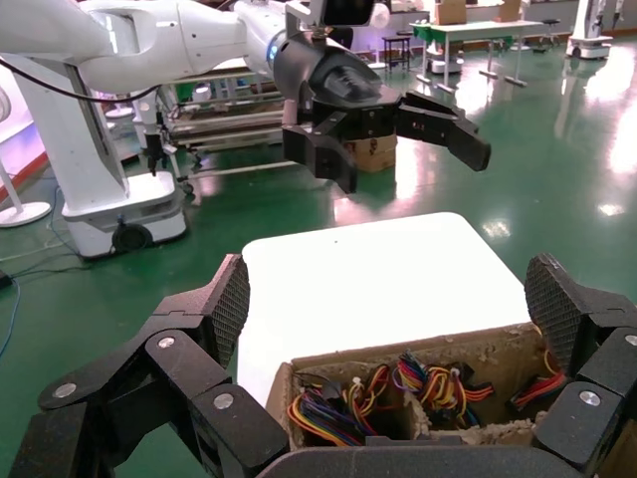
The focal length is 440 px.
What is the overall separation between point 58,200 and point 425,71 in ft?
13.770

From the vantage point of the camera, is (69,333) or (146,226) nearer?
(69,333)

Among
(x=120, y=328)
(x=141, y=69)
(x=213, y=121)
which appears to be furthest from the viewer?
(x=213, y=121)

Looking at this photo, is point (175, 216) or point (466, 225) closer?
point (466, 225)

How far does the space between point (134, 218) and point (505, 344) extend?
231.2 cm

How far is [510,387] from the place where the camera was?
0.404 m

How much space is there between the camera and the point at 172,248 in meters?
2.469

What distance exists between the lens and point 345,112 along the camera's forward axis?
318 millimetres

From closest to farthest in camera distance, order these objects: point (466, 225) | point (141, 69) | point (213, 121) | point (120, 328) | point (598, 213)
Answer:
point (141, 69) → point (466, 225) → point (120, 328) → point (598, 213) → point (213, 121)

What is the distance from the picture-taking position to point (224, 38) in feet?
1.738

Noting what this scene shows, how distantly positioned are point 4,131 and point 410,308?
3861 millimetres

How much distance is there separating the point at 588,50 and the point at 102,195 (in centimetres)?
580.6

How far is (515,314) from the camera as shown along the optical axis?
76.1 cm

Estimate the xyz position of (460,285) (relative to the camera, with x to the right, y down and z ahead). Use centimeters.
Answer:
(28.6, 9.3, 85.1)

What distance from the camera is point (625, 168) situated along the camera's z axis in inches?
105.13

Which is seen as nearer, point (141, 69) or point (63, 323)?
point (141, 69)

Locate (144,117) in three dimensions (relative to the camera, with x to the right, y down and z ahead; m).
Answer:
(-0.994, -0.703, 2.599)

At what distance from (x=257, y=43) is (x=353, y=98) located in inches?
8.57

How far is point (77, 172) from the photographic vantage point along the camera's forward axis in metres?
2.198

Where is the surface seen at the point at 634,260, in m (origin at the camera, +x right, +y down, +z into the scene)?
(1.494, 0.101, 1.915)

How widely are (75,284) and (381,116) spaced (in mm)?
2356

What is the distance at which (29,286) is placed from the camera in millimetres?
2314

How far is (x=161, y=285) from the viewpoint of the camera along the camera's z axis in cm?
219.5
